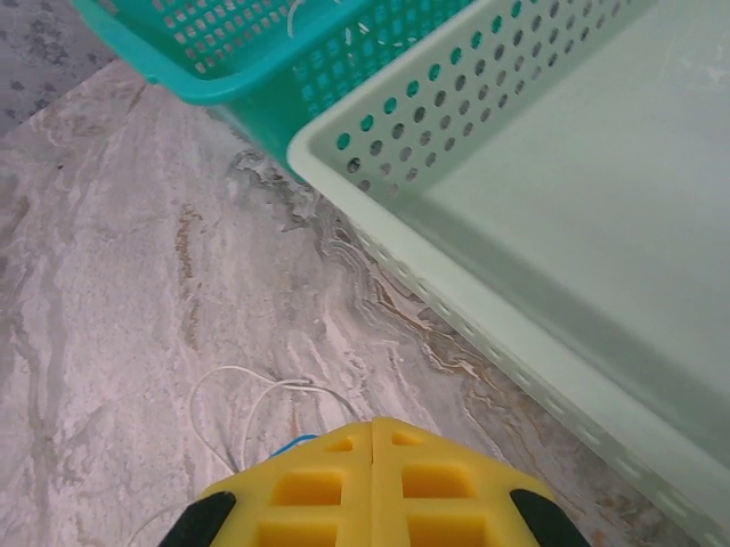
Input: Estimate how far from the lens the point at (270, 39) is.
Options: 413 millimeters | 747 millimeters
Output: 413 millimeters
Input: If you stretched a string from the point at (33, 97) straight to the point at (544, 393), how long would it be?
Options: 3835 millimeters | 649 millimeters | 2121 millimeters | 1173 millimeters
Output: 649 millimeters
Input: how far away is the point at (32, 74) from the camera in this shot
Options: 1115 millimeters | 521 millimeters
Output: 521 millimeters
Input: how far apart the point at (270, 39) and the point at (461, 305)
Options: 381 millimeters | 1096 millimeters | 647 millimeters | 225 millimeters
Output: 381 millimeters
